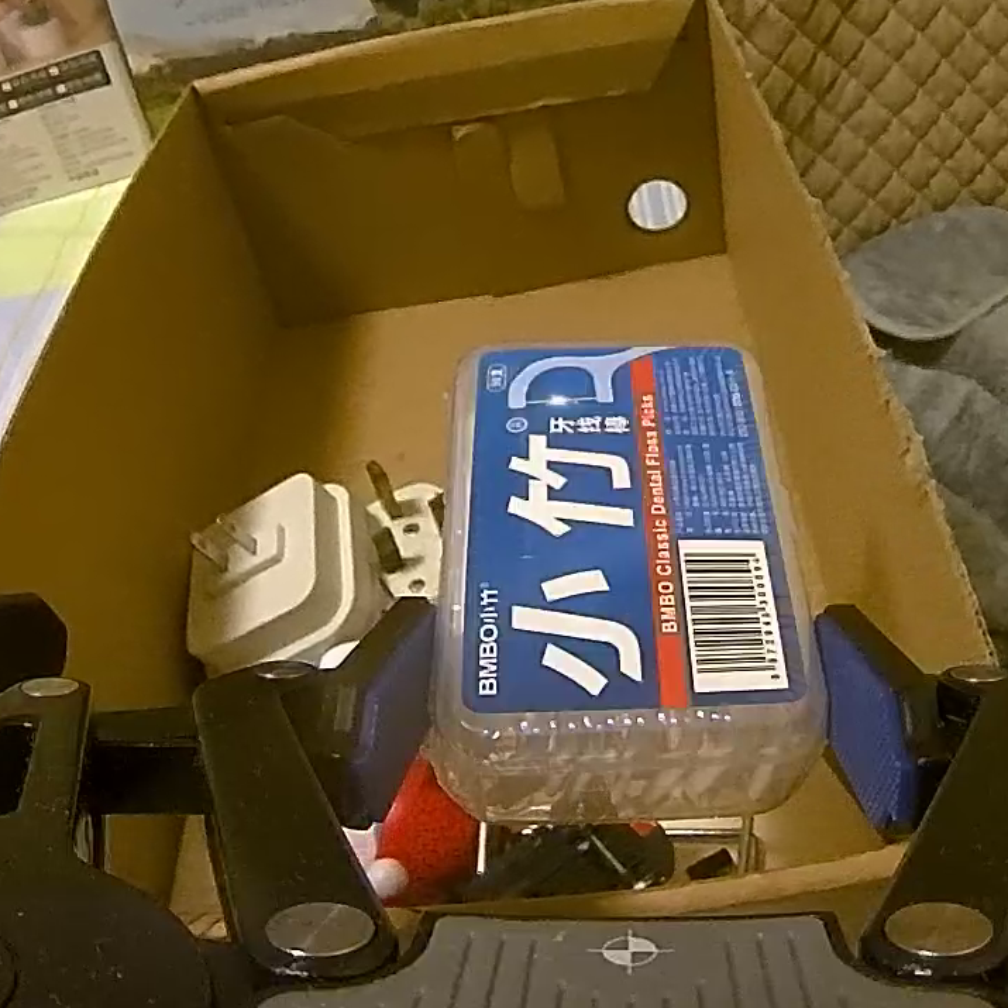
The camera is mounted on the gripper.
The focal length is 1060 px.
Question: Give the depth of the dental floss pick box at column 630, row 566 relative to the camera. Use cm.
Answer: 13.6 centimeters from the camera.

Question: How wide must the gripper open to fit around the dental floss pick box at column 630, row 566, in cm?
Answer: Probably around 4.6 centimeters.

